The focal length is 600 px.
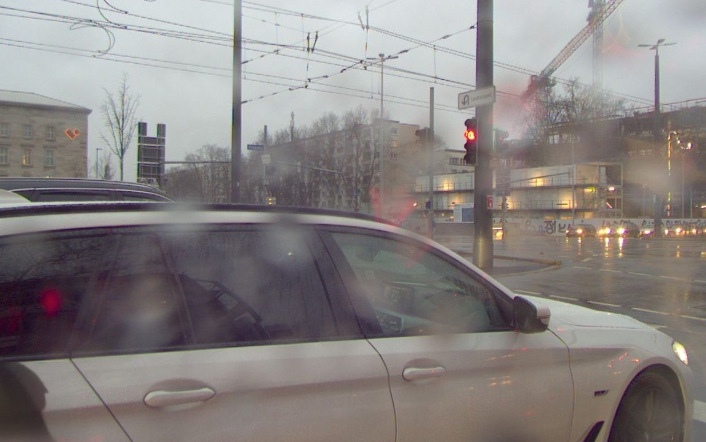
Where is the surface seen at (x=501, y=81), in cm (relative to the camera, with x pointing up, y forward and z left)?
(319, 1463, -349)

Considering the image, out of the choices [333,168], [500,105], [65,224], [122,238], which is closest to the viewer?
[65,224]

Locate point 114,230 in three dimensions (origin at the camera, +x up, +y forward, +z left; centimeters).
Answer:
(-3, 197, 80)

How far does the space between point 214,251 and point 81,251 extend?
492mm

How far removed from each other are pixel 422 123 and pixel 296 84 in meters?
8.01

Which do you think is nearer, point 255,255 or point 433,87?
point 255,255

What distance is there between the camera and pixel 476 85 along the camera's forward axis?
1492 cm

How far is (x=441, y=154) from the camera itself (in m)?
15.4

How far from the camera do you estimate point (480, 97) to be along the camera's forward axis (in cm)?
1481

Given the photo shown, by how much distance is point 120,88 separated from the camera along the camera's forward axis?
21.1 m

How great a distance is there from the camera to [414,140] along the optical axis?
53.9 ft

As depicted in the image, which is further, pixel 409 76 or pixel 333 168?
pixel 333 168

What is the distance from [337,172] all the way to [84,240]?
52.0m

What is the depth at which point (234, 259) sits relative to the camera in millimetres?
2326

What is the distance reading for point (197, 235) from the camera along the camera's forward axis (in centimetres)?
216

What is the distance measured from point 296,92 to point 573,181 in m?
61.7

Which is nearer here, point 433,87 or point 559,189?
point 433,87

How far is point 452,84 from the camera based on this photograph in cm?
1525

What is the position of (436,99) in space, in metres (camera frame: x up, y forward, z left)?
(2.91, 15.24, -2.05)

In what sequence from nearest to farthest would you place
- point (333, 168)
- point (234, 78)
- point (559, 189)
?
1. point (234, 78)
2. point (333, 168)
3. point (559, 189)

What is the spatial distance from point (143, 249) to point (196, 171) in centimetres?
35

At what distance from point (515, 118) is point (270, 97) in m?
11.1

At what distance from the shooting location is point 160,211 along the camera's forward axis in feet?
6.79
